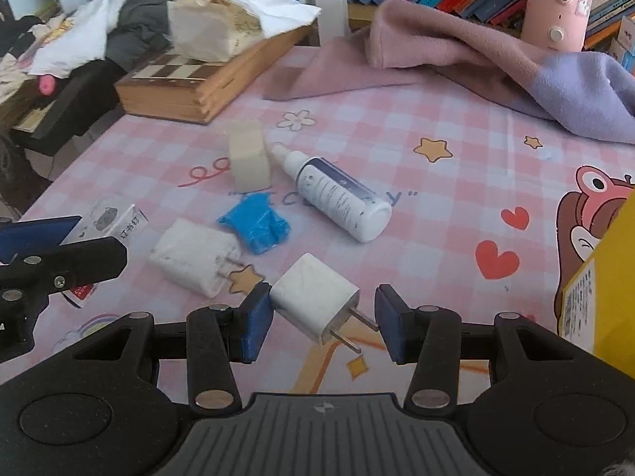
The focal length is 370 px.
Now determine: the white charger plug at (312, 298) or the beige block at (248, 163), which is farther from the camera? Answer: the beige block
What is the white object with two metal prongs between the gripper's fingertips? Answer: A white plug
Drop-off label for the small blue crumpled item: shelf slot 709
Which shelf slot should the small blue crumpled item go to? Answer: Shelf slot 709
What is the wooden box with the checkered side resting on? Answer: The wooden box is resting on the checked tablecloth.
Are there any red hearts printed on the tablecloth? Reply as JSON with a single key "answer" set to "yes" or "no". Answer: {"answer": "yes"}
